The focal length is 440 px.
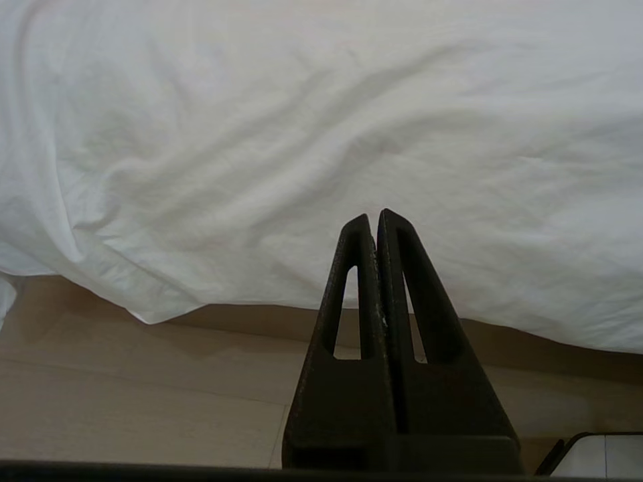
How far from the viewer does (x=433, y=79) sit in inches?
14.17

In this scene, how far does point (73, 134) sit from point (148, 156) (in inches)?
3.47

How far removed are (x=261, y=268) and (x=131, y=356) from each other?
551 millimetres

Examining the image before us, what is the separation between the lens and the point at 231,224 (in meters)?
0.43

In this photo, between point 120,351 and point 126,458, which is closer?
point 126,458

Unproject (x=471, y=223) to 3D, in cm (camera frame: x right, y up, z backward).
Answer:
(12.9, 1.5, -37.4)

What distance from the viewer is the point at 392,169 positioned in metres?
0.38

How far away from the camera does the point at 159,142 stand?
42.6 centimetres

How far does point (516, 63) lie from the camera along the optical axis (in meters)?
0.35

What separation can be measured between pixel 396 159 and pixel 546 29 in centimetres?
15.6

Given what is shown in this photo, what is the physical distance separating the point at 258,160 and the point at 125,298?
244mm

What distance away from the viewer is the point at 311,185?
40.0cm

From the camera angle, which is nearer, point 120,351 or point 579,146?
point 579,146

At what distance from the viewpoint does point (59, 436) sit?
0.77 meters

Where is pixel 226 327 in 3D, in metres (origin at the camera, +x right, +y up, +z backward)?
(-0.186, -0.170, -0.868)

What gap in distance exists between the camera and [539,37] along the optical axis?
13.67 inches

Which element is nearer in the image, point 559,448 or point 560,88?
point 560,88
